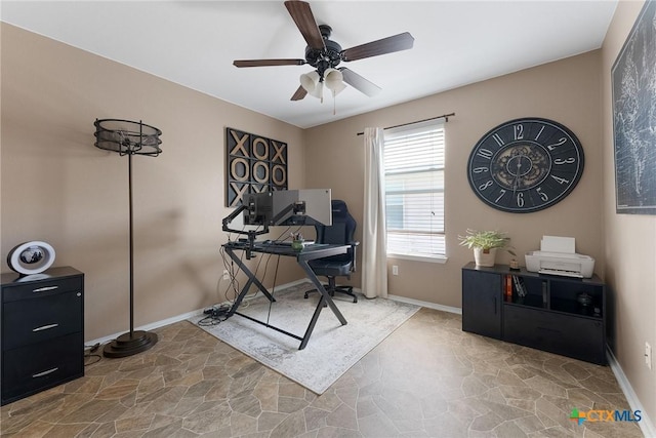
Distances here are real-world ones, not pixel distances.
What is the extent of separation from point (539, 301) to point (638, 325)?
33.2 inches

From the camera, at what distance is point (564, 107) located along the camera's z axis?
2432 mm

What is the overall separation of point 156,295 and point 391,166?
10.2 feet

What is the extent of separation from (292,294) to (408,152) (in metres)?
2.47

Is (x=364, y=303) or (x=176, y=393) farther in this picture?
(x=364, y=303)

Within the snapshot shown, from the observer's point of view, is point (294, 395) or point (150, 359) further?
point (150, 359)

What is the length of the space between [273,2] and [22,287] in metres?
2.45

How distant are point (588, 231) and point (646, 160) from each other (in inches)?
51.2

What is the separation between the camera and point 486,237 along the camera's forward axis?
259 centimetres

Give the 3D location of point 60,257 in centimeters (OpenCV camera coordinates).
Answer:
(-217, 32, 216)

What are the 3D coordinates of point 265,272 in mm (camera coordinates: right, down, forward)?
(-894, 768, 3830)

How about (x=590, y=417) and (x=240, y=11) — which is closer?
(x=590, y=417)

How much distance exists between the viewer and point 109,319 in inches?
94.7

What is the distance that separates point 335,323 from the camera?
9.05ft

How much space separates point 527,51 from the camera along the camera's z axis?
2344 mm

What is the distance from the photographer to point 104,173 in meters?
2.38

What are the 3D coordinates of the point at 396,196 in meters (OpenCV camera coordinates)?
(0.91, -0.30, 3.54)

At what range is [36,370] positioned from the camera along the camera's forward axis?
1.72 meters

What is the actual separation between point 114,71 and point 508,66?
371cm

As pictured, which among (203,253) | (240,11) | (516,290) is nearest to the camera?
(240,11)

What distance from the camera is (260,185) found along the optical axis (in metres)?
3.73

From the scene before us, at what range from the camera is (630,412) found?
4.89 feet

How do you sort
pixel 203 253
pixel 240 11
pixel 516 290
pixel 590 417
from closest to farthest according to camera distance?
pixel 590 417 → pixel 240 11 → pixel 516 290 → pixel 203 253
